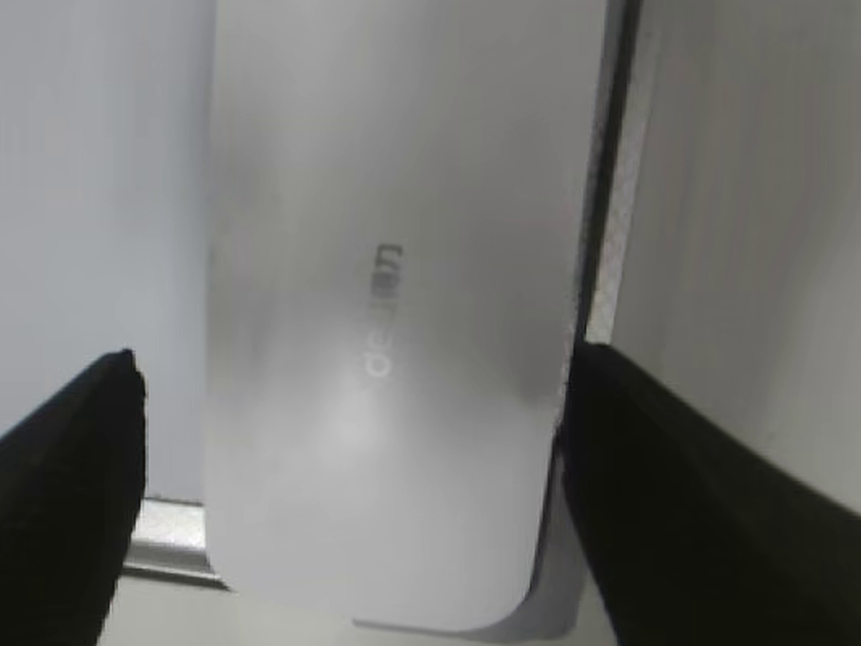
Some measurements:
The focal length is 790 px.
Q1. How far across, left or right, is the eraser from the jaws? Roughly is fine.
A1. 10 millimeters right

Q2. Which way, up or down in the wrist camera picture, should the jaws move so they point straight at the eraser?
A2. up

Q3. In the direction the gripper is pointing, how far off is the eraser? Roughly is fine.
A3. 21 millimeters

